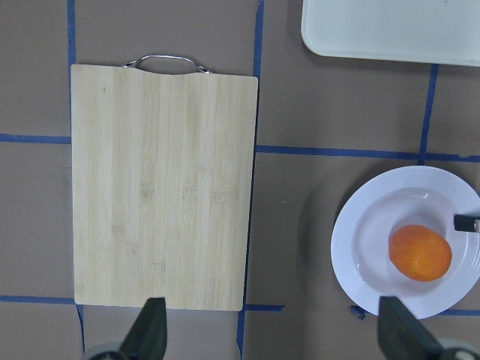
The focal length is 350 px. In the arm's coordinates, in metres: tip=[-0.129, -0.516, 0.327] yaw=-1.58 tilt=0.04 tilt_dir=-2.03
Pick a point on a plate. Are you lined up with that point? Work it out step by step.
Plate: pixel (422, 195)
Going straight down, the gripper lands at: (243, 192)
Error right in the picture ≈ 0.248 m
Error up in the picture ≈ -0.009 m
Picture right, in the arm's axes = (cos(yaw), sin(yaw)) = (cos(-1.58), sin(-1.58)) = (-0.009, -1.000)
Picture up, in the arm's axes = (-sin(yaw), cos(yaw)) = (1.000, -0.009)
Move = error right × picture right + error up × picture up = 0.248 × (-0.009, -1.000) + (-0.009) × (1.000, -0.009) = (-0.011, -0.248) m
Target = tip + move = (-0.129, -0.516) + (-0.011, -0.248) = (-0.140, -0.764) m
Length of the move = √((-0.011)² + (-0.248)²) = 0.248 m
Lined up (within 0.02 m)? 0.248 ≥ 0.02, so no
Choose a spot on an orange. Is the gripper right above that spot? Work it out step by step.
Orange: pixel (418, 251)
Going straight down, the gripper lands at: (243, 192)
Error right in the picture ≈ 0.221 m
Error up in the picture ≈ -0.073 m
Picture right, in the arm's axes = (cos(yaw), sin(yaw)) = (cos(-1.58), sin(-1.58)) = (-0.009, -1.000)
Picture up, in the arm's axes = (-sin(yaw), cos(yaw)) = (1.000, -0.009)
Move = error right × picture right + error up × picture up = 0.221 × (-0.009, -1.000) + (-0.073) × (1.000, -0.009) = (-0.075, -0.220) m
Target = tip + move = (-0.129, -0.516) + (-0.075, -0.220) = (-0.204, -0.736) m
Length of the move = √((-0.075)² + (-0.220)²) = 0.232 m
Lined up (within 0.02 m)? 0.232 ≥ 0.02, so no
